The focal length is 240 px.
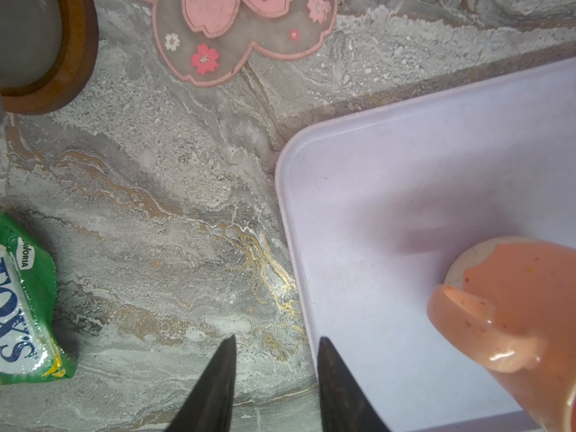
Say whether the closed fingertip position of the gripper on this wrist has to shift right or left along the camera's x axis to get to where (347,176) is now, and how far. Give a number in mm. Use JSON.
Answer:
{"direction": "right", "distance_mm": 47}

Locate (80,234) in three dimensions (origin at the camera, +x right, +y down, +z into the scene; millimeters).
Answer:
(-161, 14, 179)

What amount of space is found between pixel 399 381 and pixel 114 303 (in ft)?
0.812

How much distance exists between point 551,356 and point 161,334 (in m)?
0.242

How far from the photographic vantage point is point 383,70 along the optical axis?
6.57 inches

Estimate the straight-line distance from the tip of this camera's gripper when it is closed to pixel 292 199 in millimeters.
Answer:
102

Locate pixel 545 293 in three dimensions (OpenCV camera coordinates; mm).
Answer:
(129, 36, 128)

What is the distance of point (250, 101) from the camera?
0.166 metres

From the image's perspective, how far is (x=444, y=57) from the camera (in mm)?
167

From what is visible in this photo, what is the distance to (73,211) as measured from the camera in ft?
0.576

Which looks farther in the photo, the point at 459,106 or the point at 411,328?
the point at 411,328

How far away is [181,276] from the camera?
0.190 meters

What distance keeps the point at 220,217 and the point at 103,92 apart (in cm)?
11.3

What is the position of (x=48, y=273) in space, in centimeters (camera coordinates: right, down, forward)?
(-18.0, 4.0, 17.4)

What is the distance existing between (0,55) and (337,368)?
217 millimetres

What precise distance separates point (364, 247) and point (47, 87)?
9.44 inches

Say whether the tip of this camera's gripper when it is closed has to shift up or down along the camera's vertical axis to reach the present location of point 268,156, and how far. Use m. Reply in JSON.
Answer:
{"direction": "up", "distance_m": 0.089}

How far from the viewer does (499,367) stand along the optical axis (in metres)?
0.114

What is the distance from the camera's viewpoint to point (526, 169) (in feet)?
0.599

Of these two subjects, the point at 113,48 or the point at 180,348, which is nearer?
the point at 113,48

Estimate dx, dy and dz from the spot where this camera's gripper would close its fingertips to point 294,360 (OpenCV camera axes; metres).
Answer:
(0.009, 0.067, 0.115)

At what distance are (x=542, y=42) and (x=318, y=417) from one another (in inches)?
12.55

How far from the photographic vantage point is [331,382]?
74 mm

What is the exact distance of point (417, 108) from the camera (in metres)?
0.169

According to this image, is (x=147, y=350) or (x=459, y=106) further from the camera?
(x=147, y=350)
